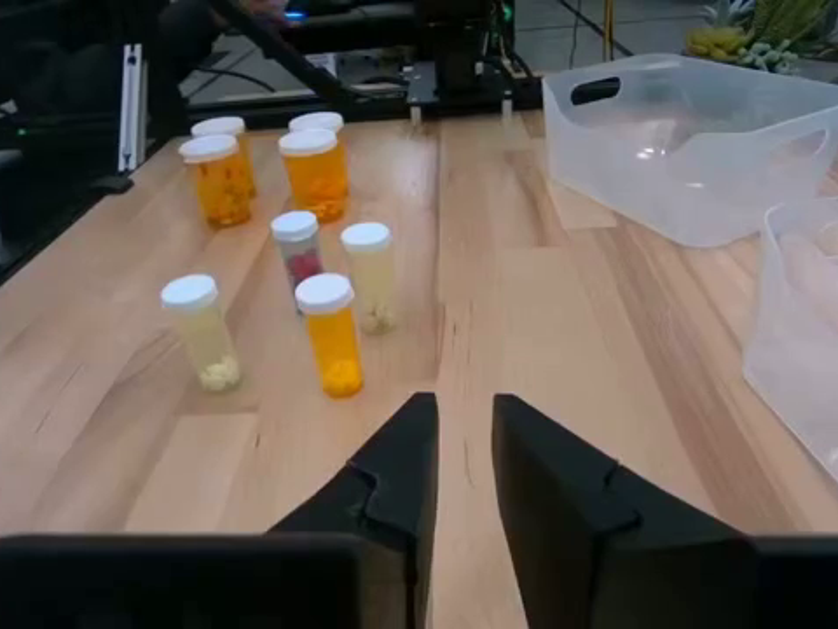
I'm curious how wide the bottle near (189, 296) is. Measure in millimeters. Approx. 22 mm.
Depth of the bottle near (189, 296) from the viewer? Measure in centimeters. Approx. 27.5 cm.
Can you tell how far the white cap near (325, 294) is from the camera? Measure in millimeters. Approx. 264 mm.
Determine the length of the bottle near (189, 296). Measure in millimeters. Approx. 64 mm.
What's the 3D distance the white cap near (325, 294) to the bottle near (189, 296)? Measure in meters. Approx. 0.069 m.
